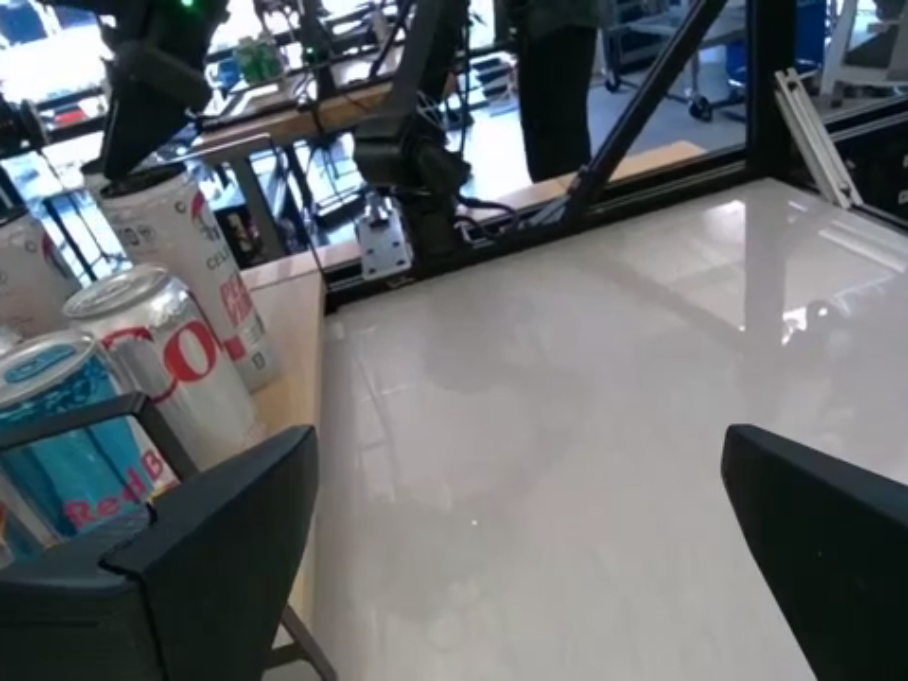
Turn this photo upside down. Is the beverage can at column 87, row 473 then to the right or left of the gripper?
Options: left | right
right

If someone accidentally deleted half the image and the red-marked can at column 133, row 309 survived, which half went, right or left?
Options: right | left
right

